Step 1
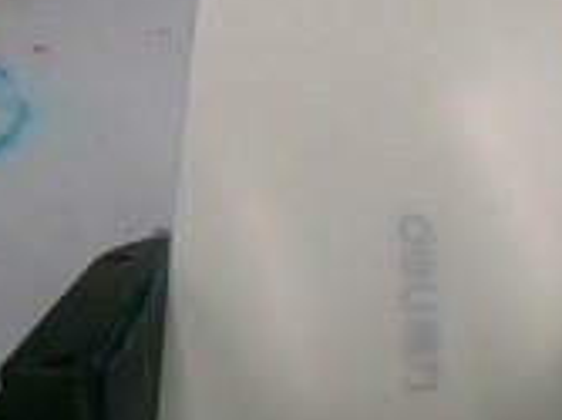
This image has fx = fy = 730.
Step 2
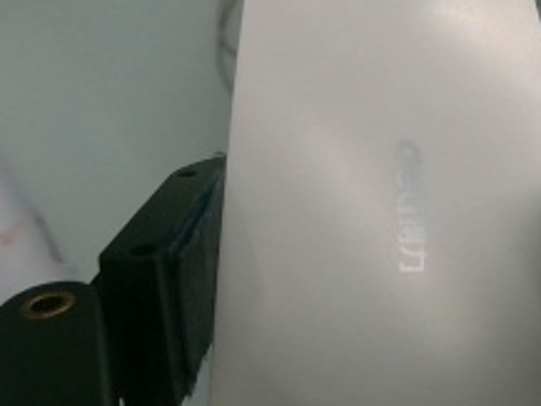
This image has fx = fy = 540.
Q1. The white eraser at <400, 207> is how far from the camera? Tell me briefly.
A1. 87 millimeters from the camera.

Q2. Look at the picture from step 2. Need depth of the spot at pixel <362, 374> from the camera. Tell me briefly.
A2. Approximately 81 millimeters.

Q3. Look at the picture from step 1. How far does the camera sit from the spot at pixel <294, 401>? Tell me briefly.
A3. Looks like 83 millimeters.

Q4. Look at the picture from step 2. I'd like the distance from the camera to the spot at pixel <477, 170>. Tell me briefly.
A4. The spot at pixel <477, 170> sits about 88 millimeters away.

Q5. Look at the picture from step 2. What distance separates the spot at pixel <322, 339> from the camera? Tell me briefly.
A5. Maybe 83 millimeters.

